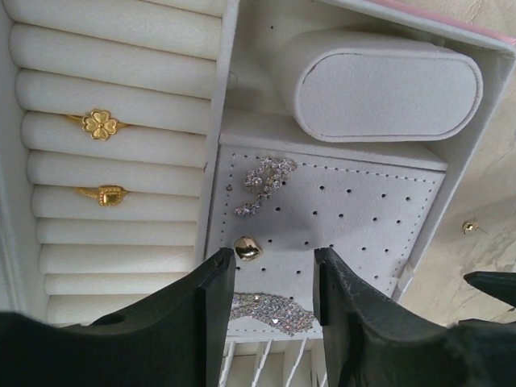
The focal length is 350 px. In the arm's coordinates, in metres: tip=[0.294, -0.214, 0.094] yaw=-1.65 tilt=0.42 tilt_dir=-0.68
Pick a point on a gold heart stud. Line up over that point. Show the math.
Gold heart stud: at (247, 247)
Going straight down, the gripper lands at: (276, 247)
Gap right in the image ≈ -0.013 m
Gap up in the image ≈ 0.003 m
Image right, in the arm's axes = (cos(yaw), sin(yaw)) = (cos(-1.65), sin(-1.65)) = (-0.079, -0.997)
Image up, in the arm's axes = (-sin(yaw), cos(yaw)) = (0.997, -0.079)
Move = gap right × image right + gap up × image up = -0.013 × (-0.079, -0.997) + 0.003 × (0.997, -0.079) = (0.004, 0.013) m
Target = tip + move = (0.294, -0.214) + (0.004, 0.013) = (0.298, -0.201) m
Distance to move = √(0.004² + 0.013²) = 0.014 m
Lined up before the move (within 0.02 m)? 0.014 < 0.02, so yes
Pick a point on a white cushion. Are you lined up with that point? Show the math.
White cushion: at (386, 85)
Going straight down, the gripper lands at: (276, 247)
Gap right in the image ≈ 0.036 m
Gap up in the image ≈ 0.071 m
Image right, in the arm's axes = (cos(yaw), sin(yaw)) = (cos(-1.65), sin(-1.65)) = (-0.079, -0.997)
Image up, in the arm's axes = (-sin(yaw), cos(yaw)) = (0.997, -0.079)
Move = gap right × image right + gap up × image up = 0.036 × (-0.079, -0.997) + 0.071 × (0.997, -0.079) = (0.068, -0.042) m
Target = tip + move = (0.294, -0.214) + (0.068, -0.042) = (0.362, -0.256) m
Distance to move = √(0.068² + (-0.042)²) = 0.080 m
Lined up (within 0.02 m)? 0.080 ≥ 0.02, so no
